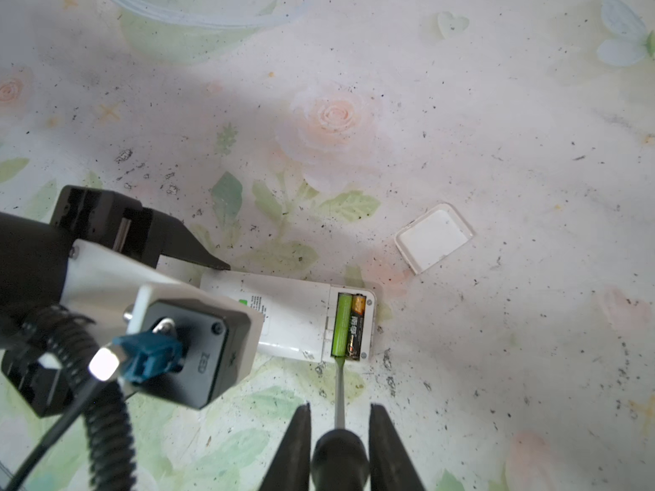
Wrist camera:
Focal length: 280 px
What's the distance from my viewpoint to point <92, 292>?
About 12.9 centimetres

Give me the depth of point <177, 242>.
About 17.3 centimetres

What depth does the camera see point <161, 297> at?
About 10.6 centimetres

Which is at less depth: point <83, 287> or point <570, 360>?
Point <83, 287>

